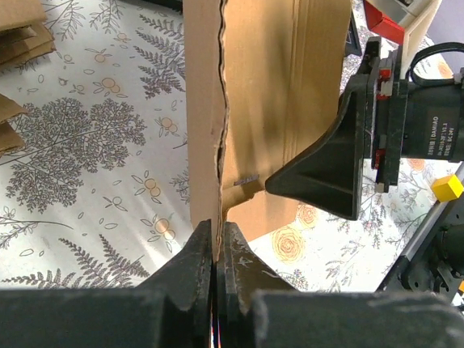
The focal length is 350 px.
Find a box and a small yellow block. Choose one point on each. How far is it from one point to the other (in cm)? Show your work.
Box: at (265, 40), depth: about 26.9 cm
Small yellow block: at (449, 188), depth: about 46.0 cm
Offset in the image plane: about 29.1 cm
Depth offset = 46.0 - 26.9 = 19.1 cm
Total distance = sqrt(offset in the image plane^2 + depth offset^2) = sqrt(29.1^2 + 19.1^2) = 34.8 cm
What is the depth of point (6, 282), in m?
0.229
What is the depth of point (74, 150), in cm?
27.3
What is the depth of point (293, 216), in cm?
34.5
